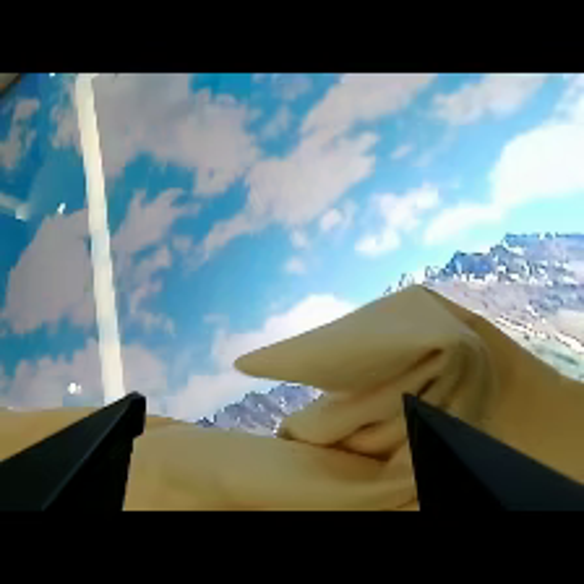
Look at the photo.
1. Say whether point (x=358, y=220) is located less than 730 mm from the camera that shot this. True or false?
True
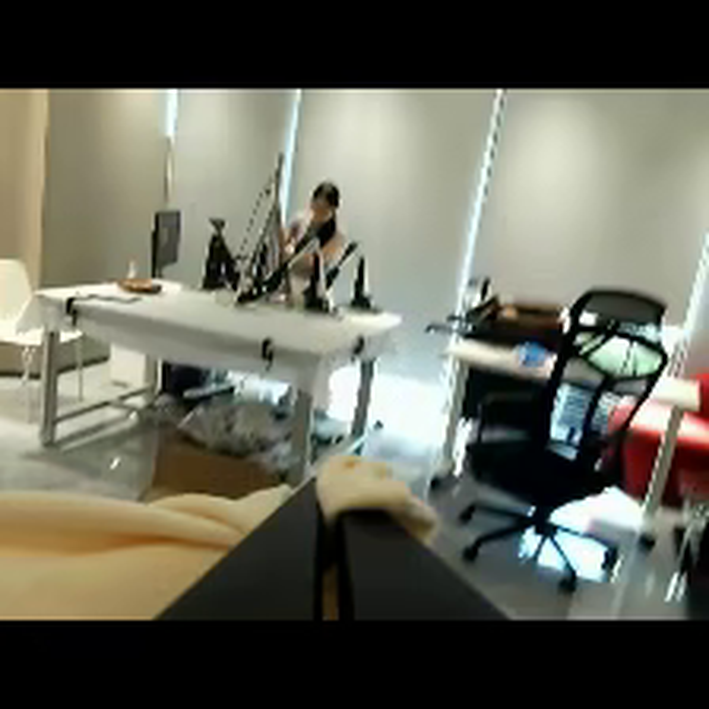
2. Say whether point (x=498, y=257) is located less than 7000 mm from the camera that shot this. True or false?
True
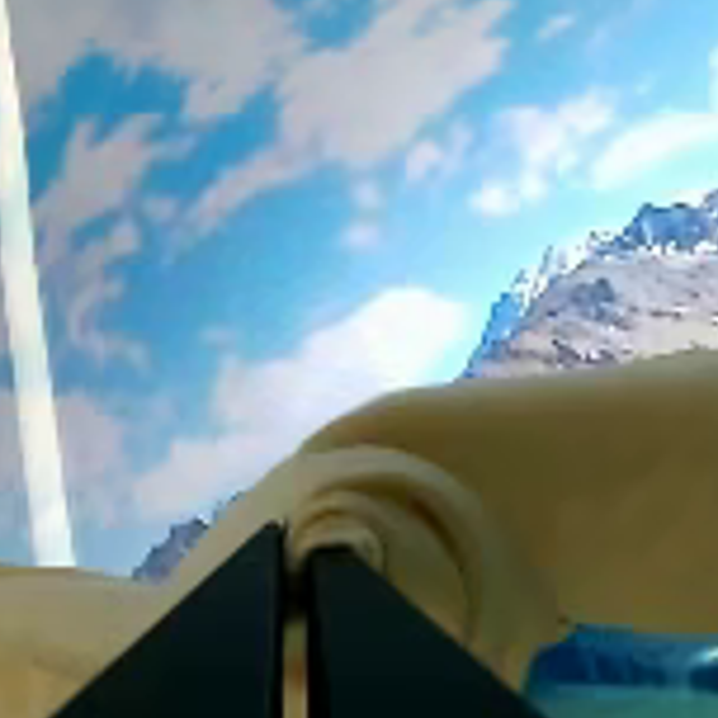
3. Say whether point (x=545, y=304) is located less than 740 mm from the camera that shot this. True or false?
True
